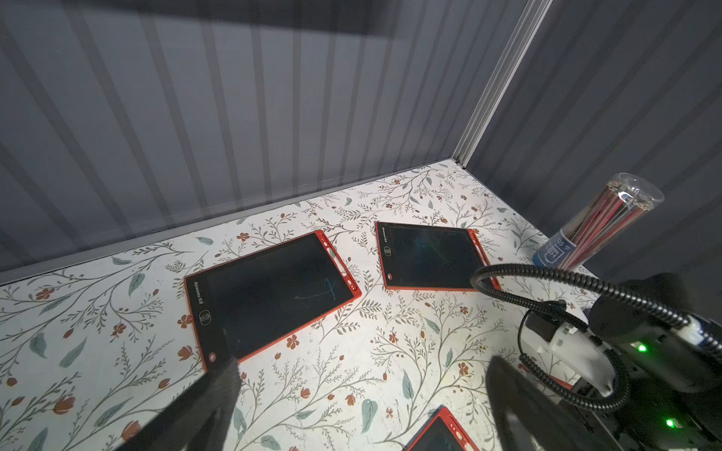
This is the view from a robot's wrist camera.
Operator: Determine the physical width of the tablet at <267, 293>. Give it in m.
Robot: Just about 0.138 meters.
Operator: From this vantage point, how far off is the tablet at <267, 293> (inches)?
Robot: Maybe 14.7 inches.
